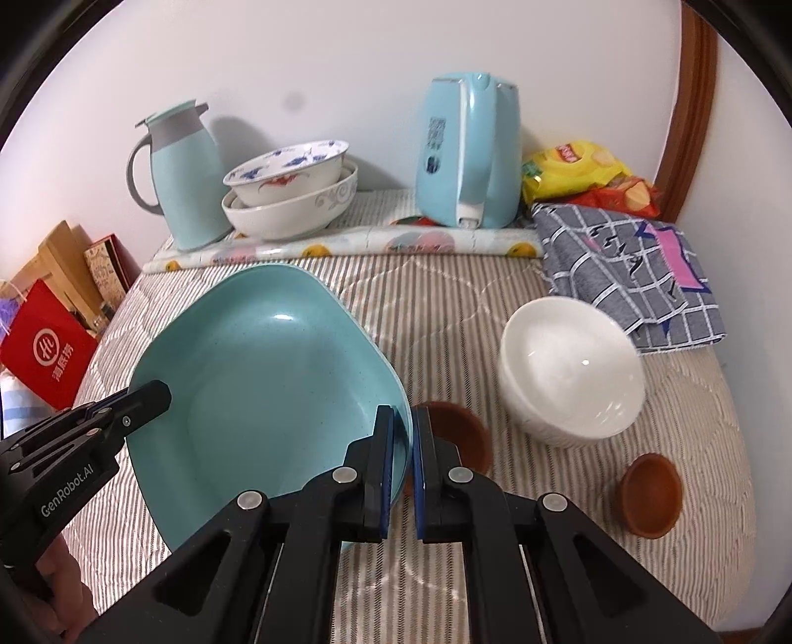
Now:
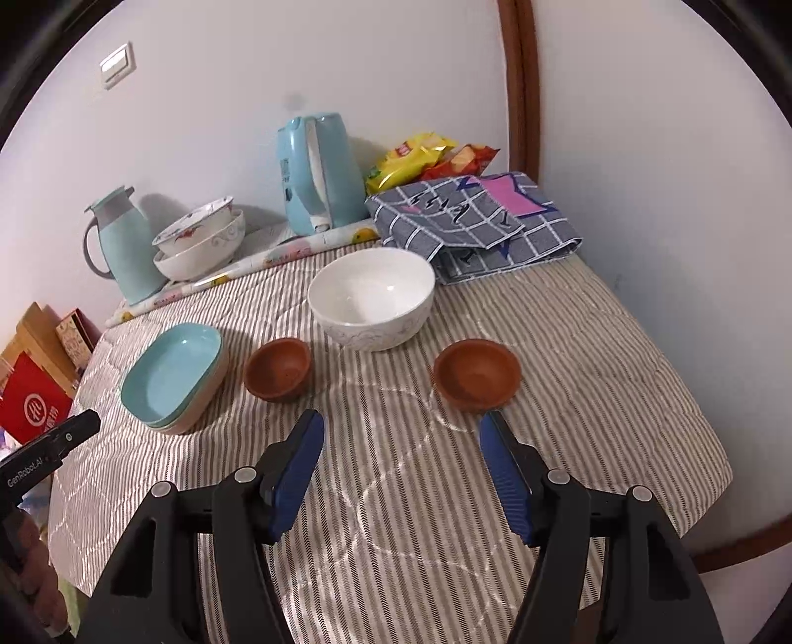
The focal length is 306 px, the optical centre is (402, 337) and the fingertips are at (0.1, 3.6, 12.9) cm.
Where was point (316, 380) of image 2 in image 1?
[476, 463]
